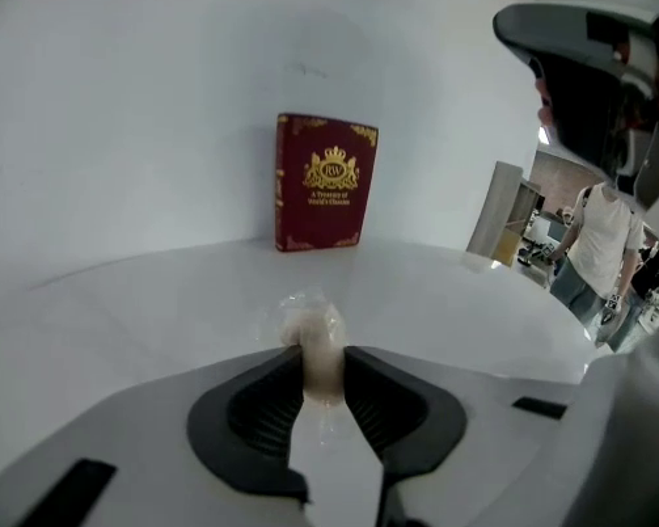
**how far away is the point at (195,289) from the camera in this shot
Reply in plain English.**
About 23.5 cm from the camera.

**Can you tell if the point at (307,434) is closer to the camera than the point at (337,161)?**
yes

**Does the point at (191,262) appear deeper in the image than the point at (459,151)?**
no

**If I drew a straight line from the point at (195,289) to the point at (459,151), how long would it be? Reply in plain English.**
roughly 78.2 cm

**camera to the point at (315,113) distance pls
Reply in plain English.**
29.6 cm from the camera.

